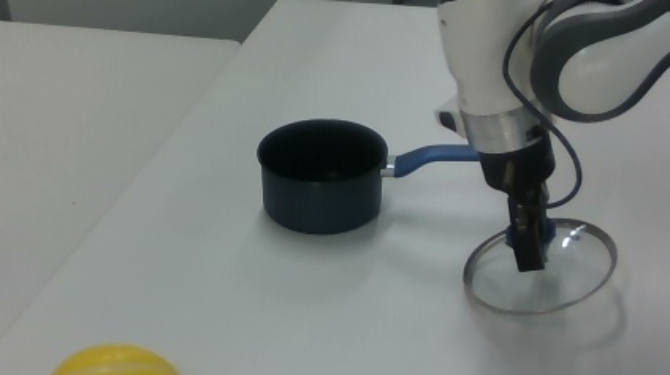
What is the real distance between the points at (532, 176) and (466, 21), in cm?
19.2
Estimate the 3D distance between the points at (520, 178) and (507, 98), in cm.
9.8
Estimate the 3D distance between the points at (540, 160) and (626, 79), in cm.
18.3
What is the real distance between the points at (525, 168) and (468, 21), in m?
0.18
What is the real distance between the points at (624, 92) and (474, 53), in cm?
15.1
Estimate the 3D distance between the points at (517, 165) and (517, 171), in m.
0.008
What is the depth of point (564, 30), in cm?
84.1
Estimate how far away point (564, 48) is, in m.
0.84
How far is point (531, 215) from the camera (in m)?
1.04
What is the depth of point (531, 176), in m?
1.01
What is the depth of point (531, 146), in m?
1.00
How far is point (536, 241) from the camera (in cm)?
102.5
